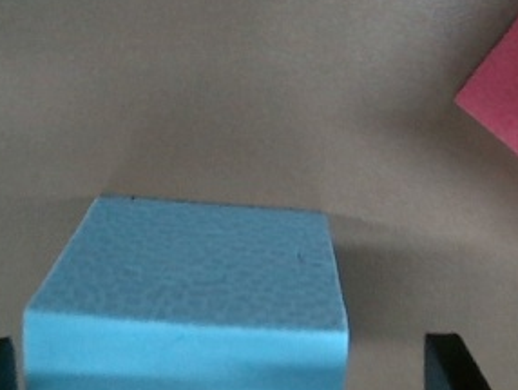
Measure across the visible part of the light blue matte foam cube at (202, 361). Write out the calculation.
Real span ≈ 5.9 cm
Edge pixels: (24, 361), (345, 361)
Apparent span = 345 - 24 = 321 px
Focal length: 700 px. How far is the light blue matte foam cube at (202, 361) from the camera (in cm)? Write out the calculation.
Depth = focal length × real span / apparent span = 700 × 5.9 / 321 = 12.9 cm
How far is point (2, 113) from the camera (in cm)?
17.6
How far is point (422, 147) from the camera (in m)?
0.178
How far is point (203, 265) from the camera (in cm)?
15.0
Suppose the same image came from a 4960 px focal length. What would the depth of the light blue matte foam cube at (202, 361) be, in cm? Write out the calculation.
Depth = focal length × real span / apparent span = 4960 × 5.9 / 321 = 91.2 cm
